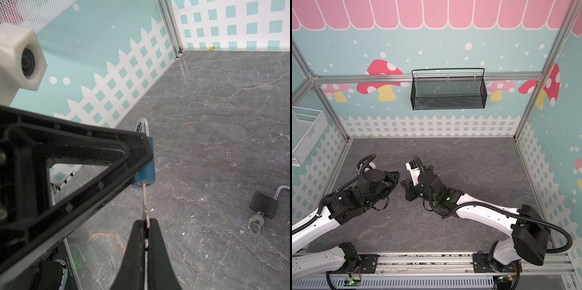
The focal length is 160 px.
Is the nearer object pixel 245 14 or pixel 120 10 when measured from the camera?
pixel 245 14

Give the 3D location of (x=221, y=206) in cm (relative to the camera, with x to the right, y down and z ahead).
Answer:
(13.9, 10.4, 29.8)

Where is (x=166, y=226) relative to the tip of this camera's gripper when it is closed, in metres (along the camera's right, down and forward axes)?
(0.043, 0.102, 0.229)

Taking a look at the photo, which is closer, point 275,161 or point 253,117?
point 275,161

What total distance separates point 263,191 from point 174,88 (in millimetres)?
383

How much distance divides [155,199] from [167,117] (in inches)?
9.02

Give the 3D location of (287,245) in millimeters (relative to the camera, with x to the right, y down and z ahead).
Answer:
(203, 133, 235)

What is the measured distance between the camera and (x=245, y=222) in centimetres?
27.0

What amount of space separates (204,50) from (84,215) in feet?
2.19

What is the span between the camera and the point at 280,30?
0.42 meters

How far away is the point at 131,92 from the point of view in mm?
664

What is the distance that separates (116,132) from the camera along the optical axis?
88mm

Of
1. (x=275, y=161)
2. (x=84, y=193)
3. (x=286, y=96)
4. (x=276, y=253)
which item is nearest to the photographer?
(x=84, y=193)

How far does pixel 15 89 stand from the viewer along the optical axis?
116 mm

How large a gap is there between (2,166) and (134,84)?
0.63m

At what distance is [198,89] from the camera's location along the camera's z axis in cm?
49.0

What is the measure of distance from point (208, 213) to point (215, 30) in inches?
22.00

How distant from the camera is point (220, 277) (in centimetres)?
25.1

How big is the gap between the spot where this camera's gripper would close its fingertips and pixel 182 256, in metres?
0.24

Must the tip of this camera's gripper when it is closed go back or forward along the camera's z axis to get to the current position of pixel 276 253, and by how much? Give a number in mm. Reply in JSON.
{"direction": "forward", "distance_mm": 140}

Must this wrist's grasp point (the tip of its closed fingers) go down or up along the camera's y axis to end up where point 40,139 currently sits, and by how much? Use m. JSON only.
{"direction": "up", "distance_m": 0.049}

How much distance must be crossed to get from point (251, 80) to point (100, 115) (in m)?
0.49

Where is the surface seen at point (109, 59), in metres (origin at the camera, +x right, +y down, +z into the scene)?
(-0.125, -0.280, 0.559)

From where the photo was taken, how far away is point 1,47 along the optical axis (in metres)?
0.10

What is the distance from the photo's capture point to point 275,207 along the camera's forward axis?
0.838ft

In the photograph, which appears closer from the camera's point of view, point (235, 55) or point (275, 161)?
point (275, 161)

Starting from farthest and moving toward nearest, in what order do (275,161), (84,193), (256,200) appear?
(275,161), (256,200), (84,193)
